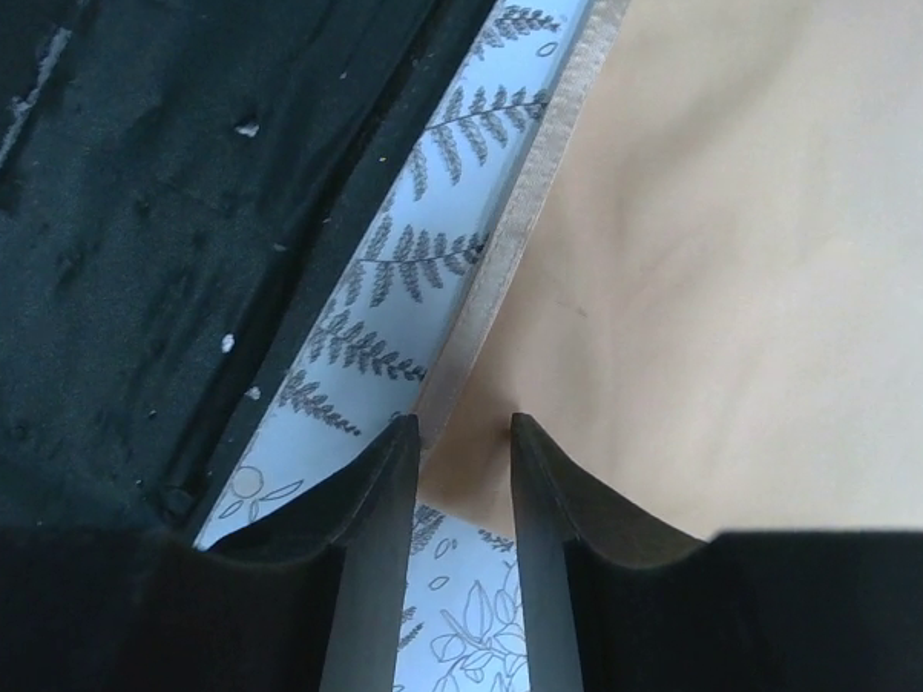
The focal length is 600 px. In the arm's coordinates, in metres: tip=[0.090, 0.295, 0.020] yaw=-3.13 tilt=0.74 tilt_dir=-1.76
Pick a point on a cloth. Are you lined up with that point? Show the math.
Cloth: at (729, 324)
Spot straight below the gripper: (458, 421)
Gap right in the image ≈ 0.073 m
Gap up in the image ≈ 0.024 m
Image right, in the arm's axes = (cos(yaw), sin(yaw)) = (cos(-3.13), sin(-3.13)) = (-1.000, -0.012)
Image up, in the arm's axes = (-sin(yaw), cos(yaw)) = (0.012, -1.000)
Move = gap right × image right + gap up × image up = 0.073 × (-1.000, -0.012) + 0.024 × (0.012, -1.000) = (-0.073, -0.025) m
New position = tip + move = (0.090, 0.295) + (-0.073, -0.025) = (0.017, 0.270) m
Distance to move = √((-0.073)² + (-0.025)²) = 0.077 m
Lined up (within 0.02 m)? 0.077 ≥ 0.02, so no
